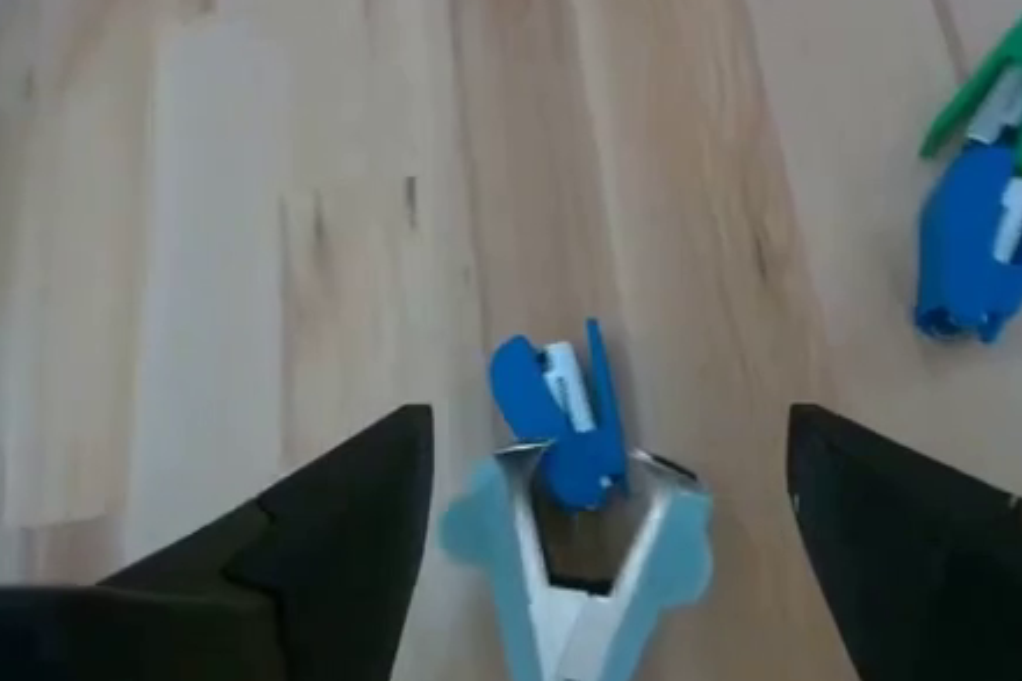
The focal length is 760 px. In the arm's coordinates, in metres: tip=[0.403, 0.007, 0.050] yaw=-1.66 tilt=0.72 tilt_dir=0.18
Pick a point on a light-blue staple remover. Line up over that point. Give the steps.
Light-blue staple remover: at (577, 563)
Where the gripper would land: (645, 468)
Offset right in the image ≈ -0.017 m
Offset up in the image ≈ -0.017 m
Image right, in the arm's axes = (cos(yaw), sin(yaw)) = (cos(-1.66), sin(-1.66)) = (-0.089, -0.996)
Image up, in the arm's axes = (-sin(yaw), cos(yaw)) = (0.996, -0.089)
Move = offset right × image right + offset up × image up = -0.017 × (-0.089, -0.996) + (-0.017) × (0.996, -0.089) = (-0.015, 0.018) m
New position = tip + move = (0.403, 0.007) + (-0.015, 0.018) = (0.388, 0.025) m
Length of the move = √((-0.015)² + 0.018²) = 0.023 m
Lined up already (within 0.02 m)? 0.023 ≥ 0.02, so no
